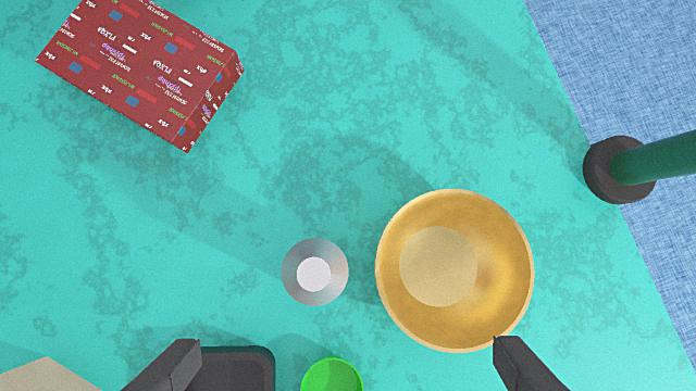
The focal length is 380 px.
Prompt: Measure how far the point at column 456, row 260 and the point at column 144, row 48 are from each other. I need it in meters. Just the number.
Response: 0.452

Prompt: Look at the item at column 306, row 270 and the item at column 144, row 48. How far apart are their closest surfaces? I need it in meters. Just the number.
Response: 0.184

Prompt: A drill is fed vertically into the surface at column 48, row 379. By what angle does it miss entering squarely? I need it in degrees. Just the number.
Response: 90

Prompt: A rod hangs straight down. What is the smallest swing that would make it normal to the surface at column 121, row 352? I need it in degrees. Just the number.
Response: 0

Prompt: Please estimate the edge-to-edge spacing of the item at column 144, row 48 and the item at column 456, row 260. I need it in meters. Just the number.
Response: 0.256

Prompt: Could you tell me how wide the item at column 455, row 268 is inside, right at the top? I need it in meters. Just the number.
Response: 0.166

